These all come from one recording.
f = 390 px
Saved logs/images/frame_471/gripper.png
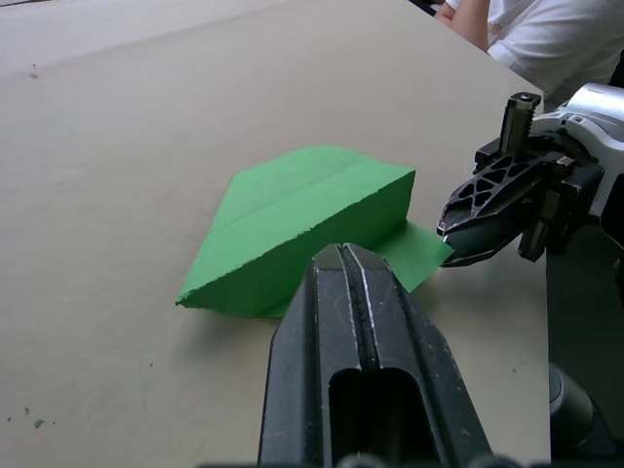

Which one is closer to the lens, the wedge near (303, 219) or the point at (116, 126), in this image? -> The wedge near (303, 219).
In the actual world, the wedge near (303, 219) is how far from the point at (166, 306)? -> About 6.8 cm.
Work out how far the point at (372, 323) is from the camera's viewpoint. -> About 6.4 cm.
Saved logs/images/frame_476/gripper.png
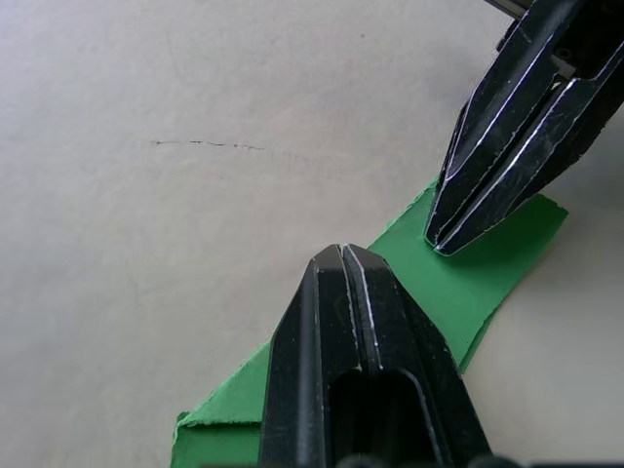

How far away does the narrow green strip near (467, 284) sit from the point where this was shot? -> About 10.8 cm.
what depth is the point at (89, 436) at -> About 7.6 cm.
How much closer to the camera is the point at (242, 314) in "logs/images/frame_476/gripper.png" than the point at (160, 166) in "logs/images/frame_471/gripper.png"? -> 10.6 cm.
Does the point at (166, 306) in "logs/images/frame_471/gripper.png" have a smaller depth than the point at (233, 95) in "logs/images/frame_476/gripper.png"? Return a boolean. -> False
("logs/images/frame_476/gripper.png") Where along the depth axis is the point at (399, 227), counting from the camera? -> About 11.3 cm.
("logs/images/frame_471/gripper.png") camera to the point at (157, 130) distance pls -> About 21.3 cm.
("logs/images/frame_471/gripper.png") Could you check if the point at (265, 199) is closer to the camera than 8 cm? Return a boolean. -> False
